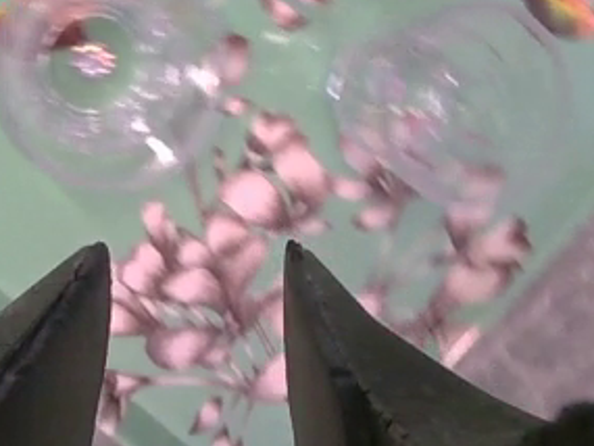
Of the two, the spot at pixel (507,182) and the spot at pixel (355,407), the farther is the spot at pixel (507,182).
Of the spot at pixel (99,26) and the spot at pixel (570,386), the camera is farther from the spot at pixel (570,386).
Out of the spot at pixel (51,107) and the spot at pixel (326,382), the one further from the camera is the spot at pixel (51,107).
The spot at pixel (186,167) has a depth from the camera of 0.302m.
